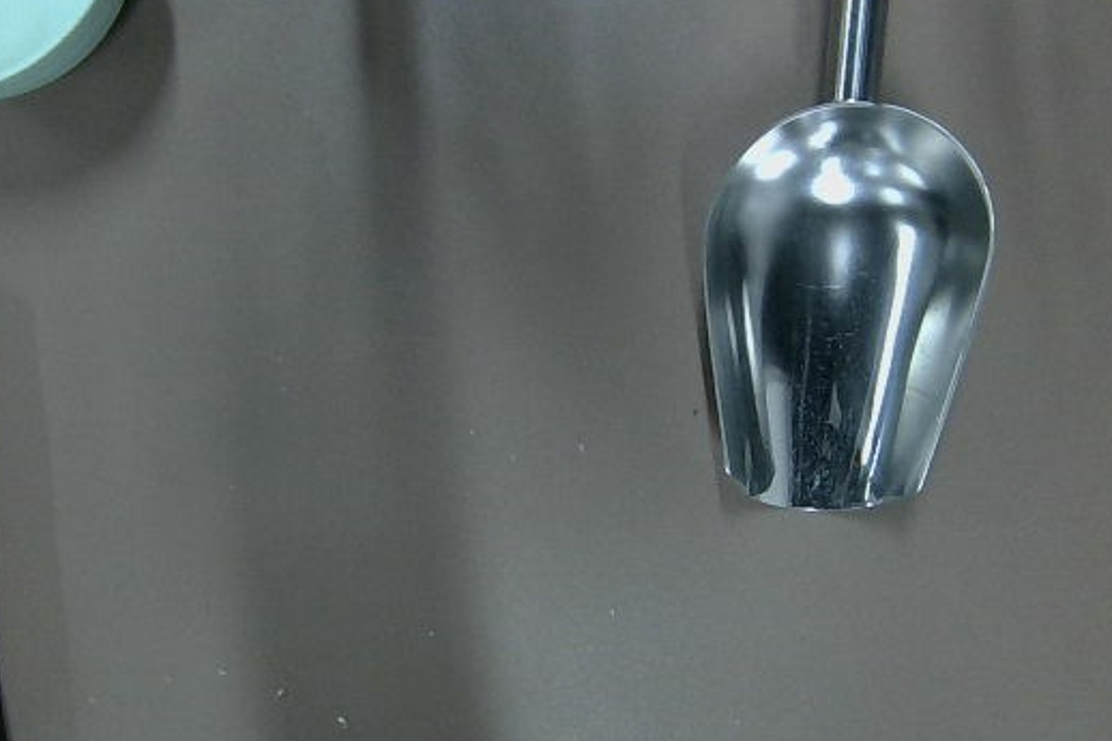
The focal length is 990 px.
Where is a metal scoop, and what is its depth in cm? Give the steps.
Location: (851, 220)
Edges: (753, 148), (990, 207)
Size in pixels = √((990 − 753)² + (207 − 148)²) = 244 px
Physical size ≈ 8.1 cm
Depth = focal length × physical size ÷ size in pixels = 990 × 8.1 ÷ 244 = 32.9 cm
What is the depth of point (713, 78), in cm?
38.8
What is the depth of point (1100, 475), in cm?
36.4
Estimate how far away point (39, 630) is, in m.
0.399
